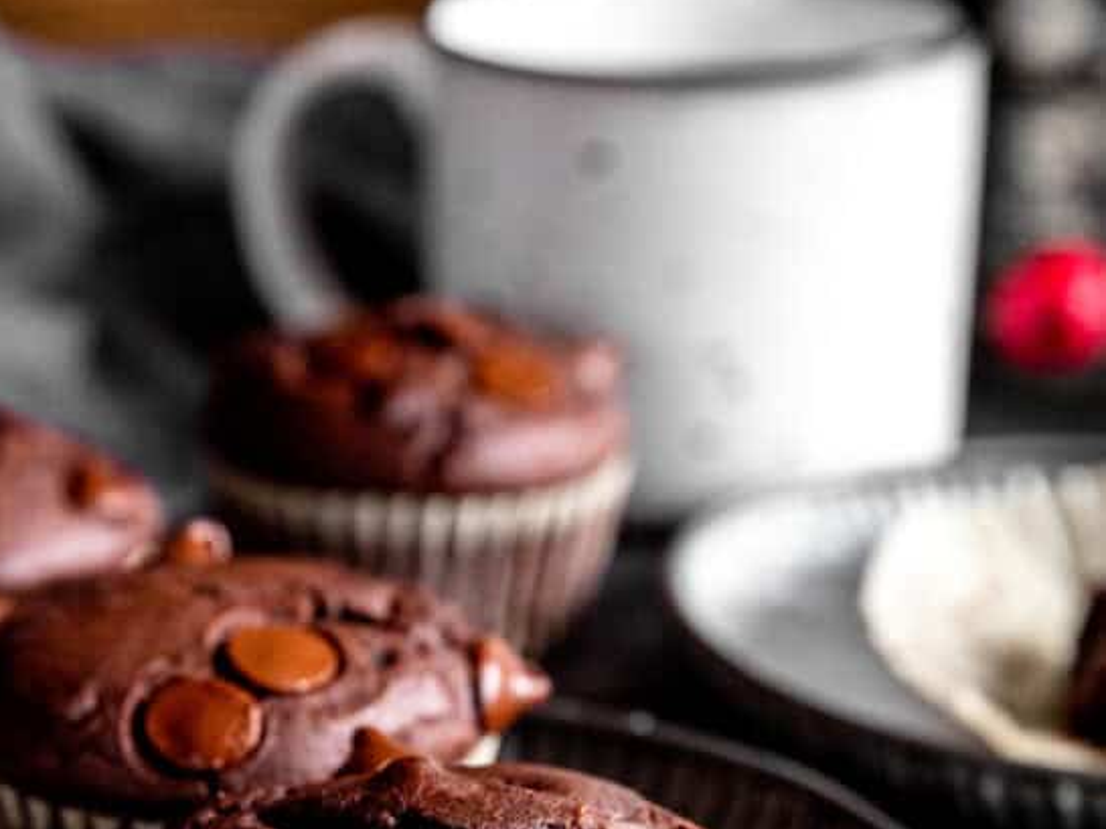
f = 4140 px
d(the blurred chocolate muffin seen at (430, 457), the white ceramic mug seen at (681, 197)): 8.2 cm
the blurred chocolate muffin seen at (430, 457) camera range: 63.7 cm
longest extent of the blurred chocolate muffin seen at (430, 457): 6.6 cm
